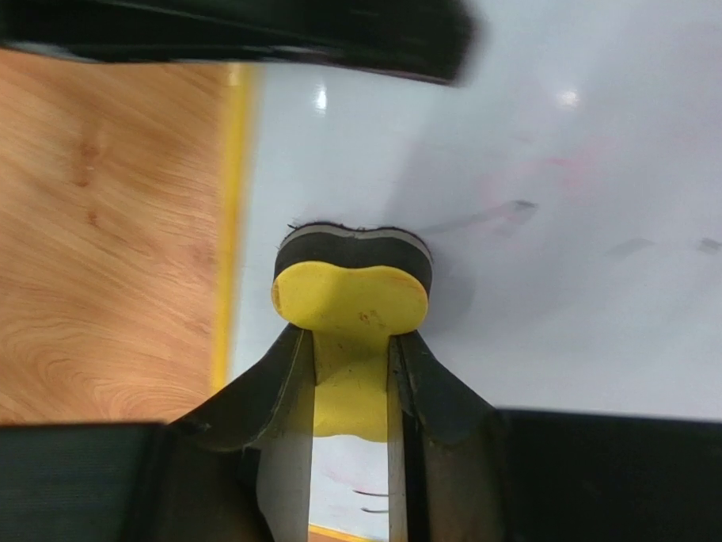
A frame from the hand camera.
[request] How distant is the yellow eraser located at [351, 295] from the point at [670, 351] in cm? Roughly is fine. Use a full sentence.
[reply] Taking depth into account, the point at [670, 351] and the yellow eraser located at [351, 295] are 10 cm apart.
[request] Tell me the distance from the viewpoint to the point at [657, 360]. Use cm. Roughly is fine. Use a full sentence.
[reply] The camera sees the point at [657, 360] at a depth of 16 cm.
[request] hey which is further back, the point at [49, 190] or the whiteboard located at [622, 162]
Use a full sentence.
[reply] Of the point at [49, 190] and the whiteboard located at [622, 162], the one with the larger depth is the point at [49, 190].
